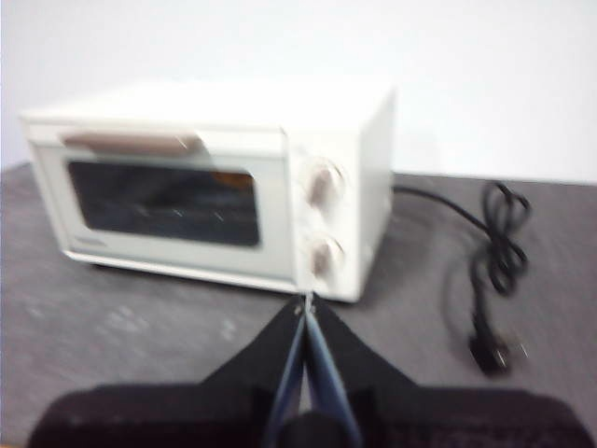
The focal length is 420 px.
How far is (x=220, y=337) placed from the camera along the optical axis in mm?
417

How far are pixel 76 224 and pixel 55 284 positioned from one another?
8.6 centimetres

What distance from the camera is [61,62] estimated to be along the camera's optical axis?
2.849 ft

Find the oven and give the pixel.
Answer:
(210, 187)

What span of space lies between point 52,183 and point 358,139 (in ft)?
1.141

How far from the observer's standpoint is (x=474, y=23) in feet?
2.093

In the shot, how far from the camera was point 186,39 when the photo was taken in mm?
775

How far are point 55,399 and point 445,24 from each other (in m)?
0.688

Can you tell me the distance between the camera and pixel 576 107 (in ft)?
2.132

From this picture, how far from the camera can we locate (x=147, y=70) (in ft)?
2.704

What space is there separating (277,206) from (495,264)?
26.3 centimetres

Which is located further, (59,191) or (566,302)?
(59,191)

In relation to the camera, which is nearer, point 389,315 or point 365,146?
point 365,146

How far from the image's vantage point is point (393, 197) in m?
0.690

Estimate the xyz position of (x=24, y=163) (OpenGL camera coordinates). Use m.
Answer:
(-0.635, 0.133, -0.952)

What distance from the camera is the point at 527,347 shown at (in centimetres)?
38.6

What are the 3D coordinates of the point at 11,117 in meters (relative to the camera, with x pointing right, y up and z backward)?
(-0.677, 0.243, -0.968)

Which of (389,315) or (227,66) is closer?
(389,315)
